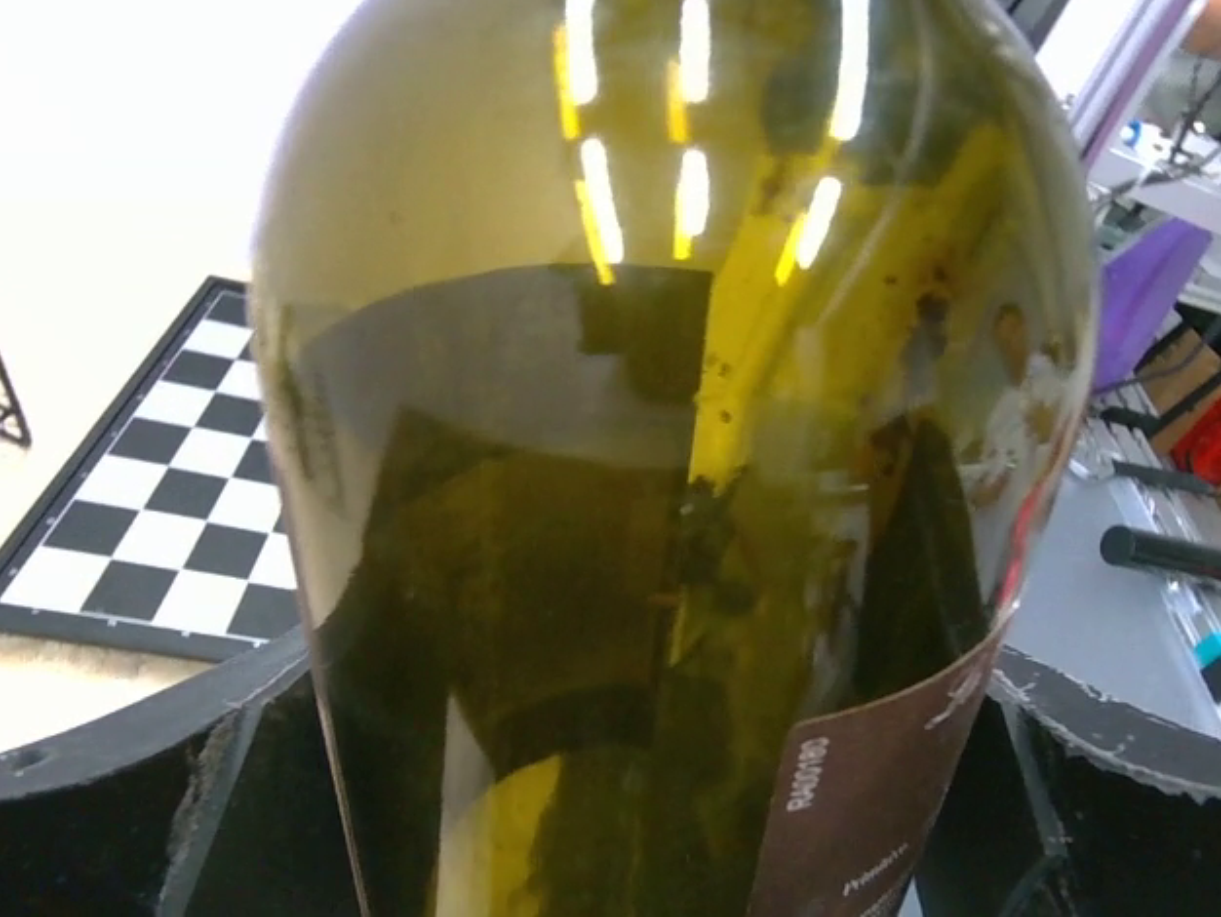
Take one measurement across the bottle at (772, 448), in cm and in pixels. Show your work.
Real span ~ 7.4 cm
Edges: (274, 448), (1069, 448)
Apparent span = 1069 - 274 = 795 px
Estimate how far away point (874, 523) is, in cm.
6.8
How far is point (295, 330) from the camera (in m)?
0.069
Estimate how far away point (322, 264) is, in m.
0.067
